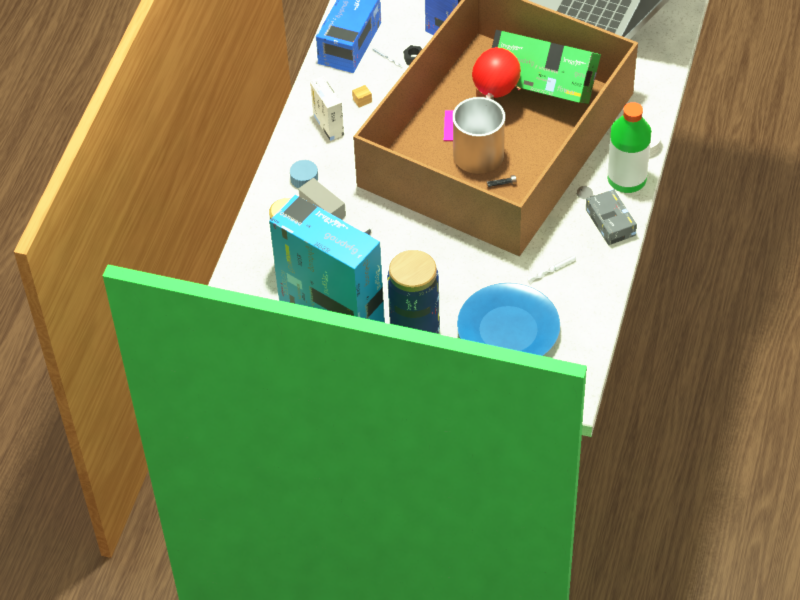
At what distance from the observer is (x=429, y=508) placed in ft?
9.628

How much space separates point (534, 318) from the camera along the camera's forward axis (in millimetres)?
3088

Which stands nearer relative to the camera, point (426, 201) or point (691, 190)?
point (426, 201)

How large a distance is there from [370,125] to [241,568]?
0.741 metres

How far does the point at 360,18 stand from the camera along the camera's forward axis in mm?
3404

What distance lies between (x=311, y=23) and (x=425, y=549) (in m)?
1.836

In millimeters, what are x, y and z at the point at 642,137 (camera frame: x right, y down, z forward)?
(379, -254, 3150)

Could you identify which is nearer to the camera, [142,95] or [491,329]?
[491,329]

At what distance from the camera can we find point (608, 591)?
3652mm

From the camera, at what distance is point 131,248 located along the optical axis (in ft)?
11.411

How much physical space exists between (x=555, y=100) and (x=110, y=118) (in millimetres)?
736

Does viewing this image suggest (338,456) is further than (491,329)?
No

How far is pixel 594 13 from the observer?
136.66 inches

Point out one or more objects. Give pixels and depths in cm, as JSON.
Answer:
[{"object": "jar", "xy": [414, 291], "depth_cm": 295.6}]

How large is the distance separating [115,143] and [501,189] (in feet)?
2.081

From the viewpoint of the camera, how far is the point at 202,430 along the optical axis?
2940 millimetres

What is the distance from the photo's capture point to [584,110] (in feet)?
10.985

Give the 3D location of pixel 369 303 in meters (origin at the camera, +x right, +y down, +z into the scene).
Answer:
(-0.045, 0.005, 2.969)
